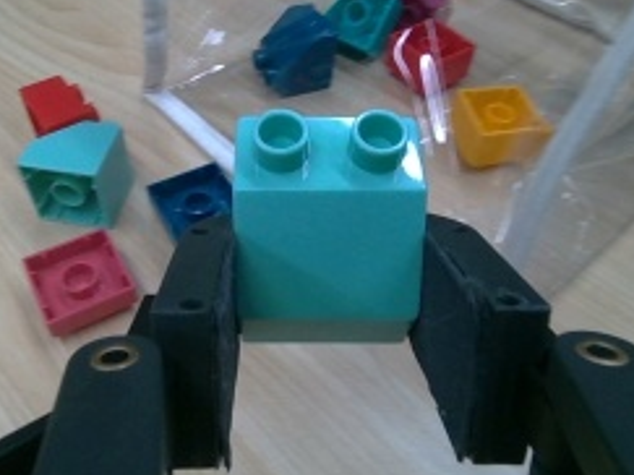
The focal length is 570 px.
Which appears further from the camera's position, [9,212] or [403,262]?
[9,212]

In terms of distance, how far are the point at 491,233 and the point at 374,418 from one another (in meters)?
0.097

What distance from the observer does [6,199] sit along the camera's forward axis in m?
0.231

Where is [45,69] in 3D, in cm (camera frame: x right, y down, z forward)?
(-14.4, -9.0, 28.9)

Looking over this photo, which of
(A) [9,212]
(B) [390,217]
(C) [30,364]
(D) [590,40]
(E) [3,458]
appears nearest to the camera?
(E) [3,458]

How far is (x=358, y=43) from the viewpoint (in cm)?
30.6

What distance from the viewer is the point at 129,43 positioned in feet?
1.013

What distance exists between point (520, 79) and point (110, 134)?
218 mm

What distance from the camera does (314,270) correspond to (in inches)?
3.80

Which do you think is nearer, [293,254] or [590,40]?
[293,254]

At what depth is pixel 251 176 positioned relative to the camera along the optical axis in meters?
0.095

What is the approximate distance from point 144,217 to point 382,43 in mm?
165

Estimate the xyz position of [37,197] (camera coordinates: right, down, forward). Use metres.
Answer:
(-0.111, -0.016, 0.218)

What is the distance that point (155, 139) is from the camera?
261mm

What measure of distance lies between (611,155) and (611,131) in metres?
0.019

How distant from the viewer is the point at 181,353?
7.1 centimetres

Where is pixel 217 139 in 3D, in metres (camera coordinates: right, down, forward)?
(-0.045, -0.045, 0.255)

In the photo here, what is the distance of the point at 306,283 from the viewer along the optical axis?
0.319 ft

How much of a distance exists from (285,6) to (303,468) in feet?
0.892

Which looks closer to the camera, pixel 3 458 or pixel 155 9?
pixel 3 458

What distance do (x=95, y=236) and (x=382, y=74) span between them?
178 millimetres

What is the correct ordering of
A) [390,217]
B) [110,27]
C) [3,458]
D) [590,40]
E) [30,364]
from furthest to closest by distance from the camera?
[590,40] > [110,27] > [30,364] > [390,217] > [3,458]

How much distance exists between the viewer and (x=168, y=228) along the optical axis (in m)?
0.221
